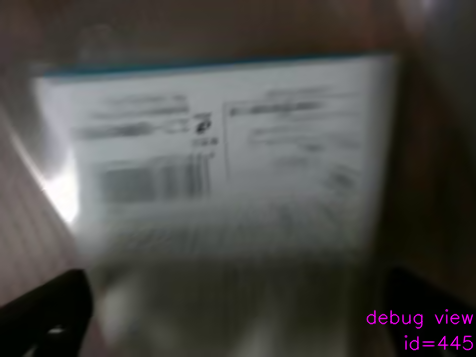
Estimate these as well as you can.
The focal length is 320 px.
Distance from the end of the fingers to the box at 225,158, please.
~2.3 inches

